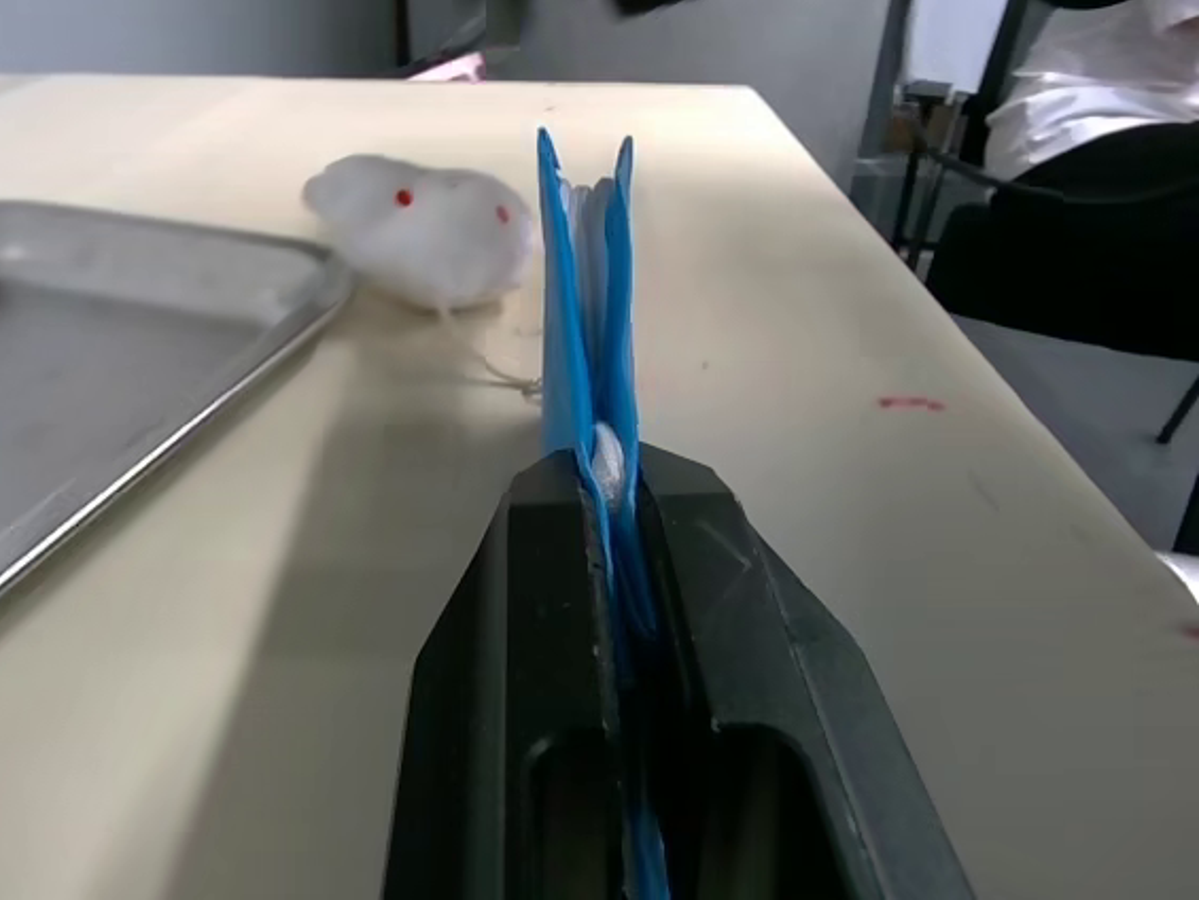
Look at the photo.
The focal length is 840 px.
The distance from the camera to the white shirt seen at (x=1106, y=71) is 105.6 cm.
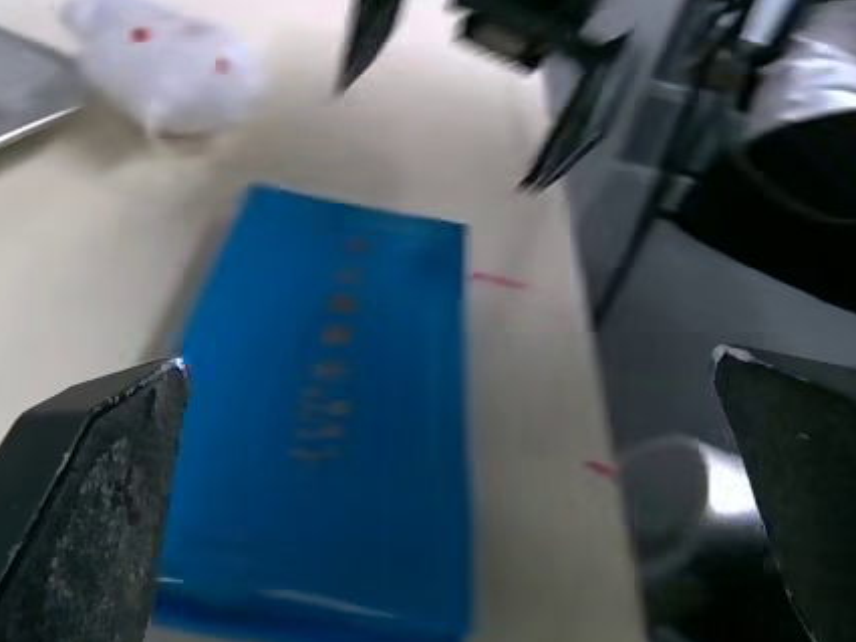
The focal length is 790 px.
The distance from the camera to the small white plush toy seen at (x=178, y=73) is 32.2 cm.
